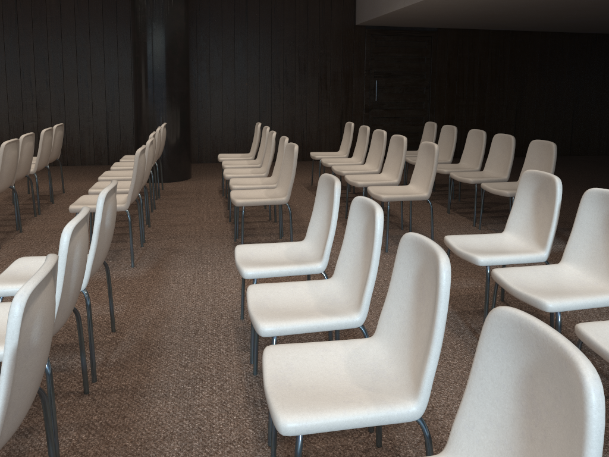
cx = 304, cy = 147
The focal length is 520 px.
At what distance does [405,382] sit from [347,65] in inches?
321

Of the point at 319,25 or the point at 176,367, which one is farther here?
the point at 319,25

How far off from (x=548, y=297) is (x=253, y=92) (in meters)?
7.33

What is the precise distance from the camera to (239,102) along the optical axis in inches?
360

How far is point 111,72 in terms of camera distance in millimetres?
8654

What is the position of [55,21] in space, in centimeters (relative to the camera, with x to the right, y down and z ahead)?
(-401, -203, 839)

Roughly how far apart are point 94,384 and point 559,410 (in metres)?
2.12

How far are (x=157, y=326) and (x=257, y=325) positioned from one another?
123 centimetres

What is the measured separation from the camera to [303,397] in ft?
5.13

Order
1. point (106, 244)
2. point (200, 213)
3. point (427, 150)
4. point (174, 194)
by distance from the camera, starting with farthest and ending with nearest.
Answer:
point (174, 194)
point (200, 213)
point (427, 150)
point (106, 244)

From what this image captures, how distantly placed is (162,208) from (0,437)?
15.1 feet

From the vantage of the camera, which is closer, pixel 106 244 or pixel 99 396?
pixel 99 396

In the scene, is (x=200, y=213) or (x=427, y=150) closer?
(x=427, y=150)

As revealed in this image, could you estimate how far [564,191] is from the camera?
22.9ft

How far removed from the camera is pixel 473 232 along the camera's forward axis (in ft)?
16.4

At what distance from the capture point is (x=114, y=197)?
8.56ft

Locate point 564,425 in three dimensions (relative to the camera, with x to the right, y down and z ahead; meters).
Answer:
(0.50, 0.54, 1.01)

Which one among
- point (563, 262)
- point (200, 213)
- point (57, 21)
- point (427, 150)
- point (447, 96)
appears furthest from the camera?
point (447, 96)

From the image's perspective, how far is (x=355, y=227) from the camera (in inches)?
94.4

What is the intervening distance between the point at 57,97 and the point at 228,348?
7.07 meters

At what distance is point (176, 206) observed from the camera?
5.92m

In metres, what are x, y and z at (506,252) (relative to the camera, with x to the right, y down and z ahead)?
(1.15, 0.59, 2.96)

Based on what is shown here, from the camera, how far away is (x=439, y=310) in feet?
4.95
